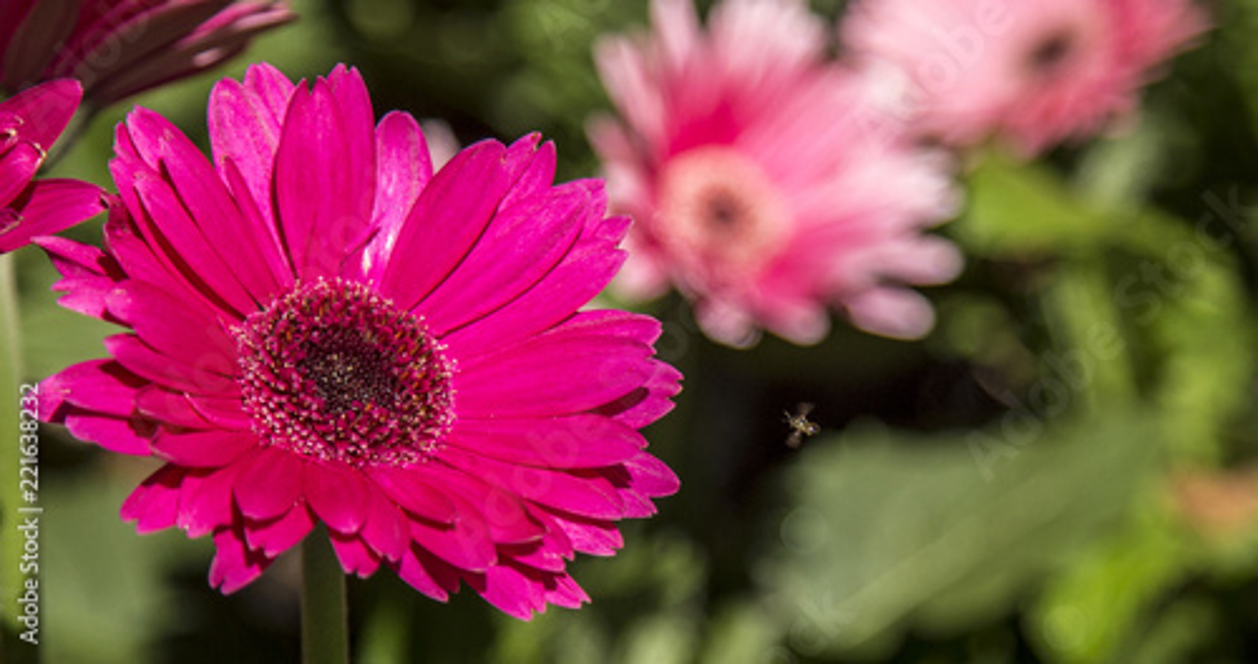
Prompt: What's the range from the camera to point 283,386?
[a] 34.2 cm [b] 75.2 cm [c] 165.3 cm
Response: a

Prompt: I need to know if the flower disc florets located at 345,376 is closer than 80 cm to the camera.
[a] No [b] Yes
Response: b

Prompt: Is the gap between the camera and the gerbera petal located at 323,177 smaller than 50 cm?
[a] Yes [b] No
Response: a

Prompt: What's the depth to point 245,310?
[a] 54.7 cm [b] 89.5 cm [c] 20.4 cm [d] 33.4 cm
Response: d

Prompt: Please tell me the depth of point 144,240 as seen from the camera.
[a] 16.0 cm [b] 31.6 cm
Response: b

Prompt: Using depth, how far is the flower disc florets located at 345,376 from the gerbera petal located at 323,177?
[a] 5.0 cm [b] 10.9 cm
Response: a

